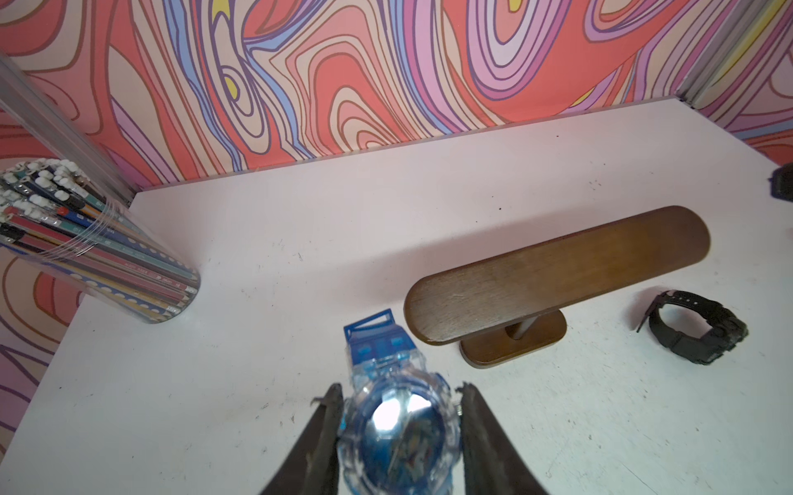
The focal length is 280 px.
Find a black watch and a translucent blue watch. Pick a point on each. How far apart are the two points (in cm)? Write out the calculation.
Black watch: pixel (703, 349), depth ~ 28.0 cm
Translucent blue watch: pixel (400, 423), depth ~ 8.0 cm
Gap in the image plane ~ 31.3 cm
Depth gap = 28.0 - 8.0 = 20.0 cm
Total distance = sqrt(gap in the image plane**2 + depth gap**2) = sqrt(31.3**2 + 20.0**2) = 37.1 cm
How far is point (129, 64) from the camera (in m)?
0.409
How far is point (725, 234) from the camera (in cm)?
39.7
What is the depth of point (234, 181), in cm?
52.2
